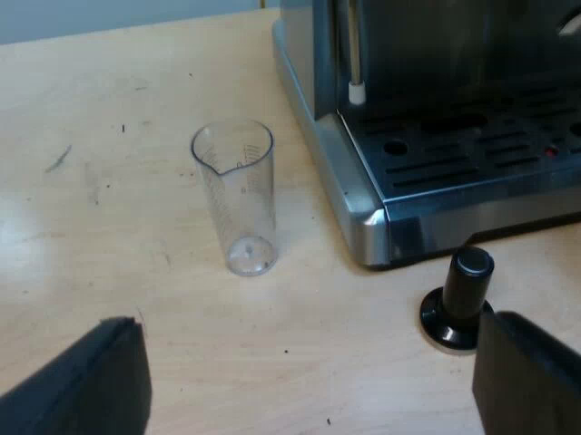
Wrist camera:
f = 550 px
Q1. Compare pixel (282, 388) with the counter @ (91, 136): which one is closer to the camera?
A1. The closer one is pixel (282, 388).

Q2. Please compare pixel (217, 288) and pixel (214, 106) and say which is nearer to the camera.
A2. Pixel (217, 288) sits closer.

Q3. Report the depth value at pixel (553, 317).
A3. The depth is 37.9 cm.

